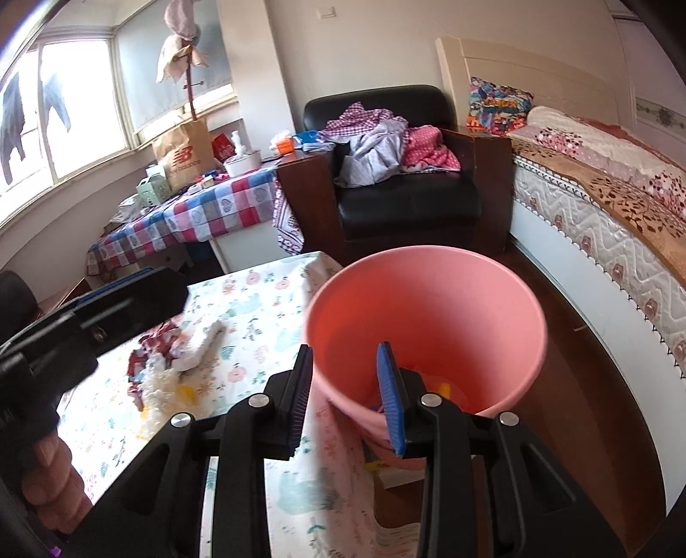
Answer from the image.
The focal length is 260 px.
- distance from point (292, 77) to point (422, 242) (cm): 122
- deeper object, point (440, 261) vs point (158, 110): point (158, 110)
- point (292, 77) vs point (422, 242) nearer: point (422, 242)
